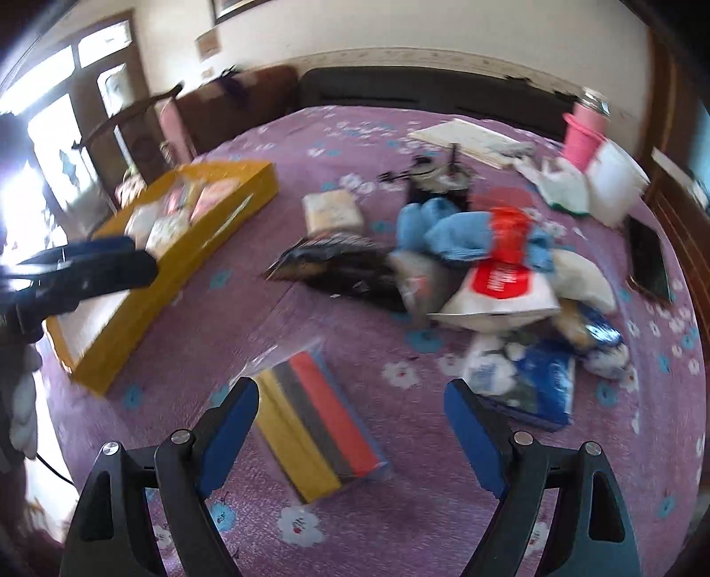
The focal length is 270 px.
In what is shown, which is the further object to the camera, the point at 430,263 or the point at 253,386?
the point at 430,263

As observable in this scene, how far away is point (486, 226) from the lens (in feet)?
0.481

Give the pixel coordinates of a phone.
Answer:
(647, 261)

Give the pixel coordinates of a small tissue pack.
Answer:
(330, 213)

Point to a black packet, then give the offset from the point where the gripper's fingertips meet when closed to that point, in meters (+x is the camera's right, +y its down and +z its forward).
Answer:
[341, 266], offset (-0.007, -0.062, 0.045)

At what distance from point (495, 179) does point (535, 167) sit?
0.357 feet

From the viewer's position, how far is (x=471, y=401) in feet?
0.289

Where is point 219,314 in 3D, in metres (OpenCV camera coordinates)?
(-0.107, 0.006, 0.205)

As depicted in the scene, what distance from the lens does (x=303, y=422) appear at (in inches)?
5.10

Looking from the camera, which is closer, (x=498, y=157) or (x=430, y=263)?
(x=430, y=263)

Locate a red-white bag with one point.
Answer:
(501, 289)

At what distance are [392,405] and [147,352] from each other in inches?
7.97

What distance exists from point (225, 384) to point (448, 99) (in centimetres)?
155.9

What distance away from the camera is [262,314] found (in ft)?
0.657

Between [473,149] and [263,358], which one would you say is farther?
[473,149]

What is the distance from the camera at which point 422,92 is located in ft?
3.568

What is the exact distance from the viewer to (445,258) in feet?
0.583

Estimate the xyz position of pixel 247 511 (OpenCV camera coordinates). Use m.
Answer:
(-0.058, 0.115, 0.113)

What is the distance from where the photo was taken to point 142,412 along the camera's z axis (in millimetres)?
151

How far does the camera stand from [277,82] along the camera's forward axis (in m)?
1.289

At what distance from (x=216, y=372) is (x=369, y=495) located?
0.424 ft
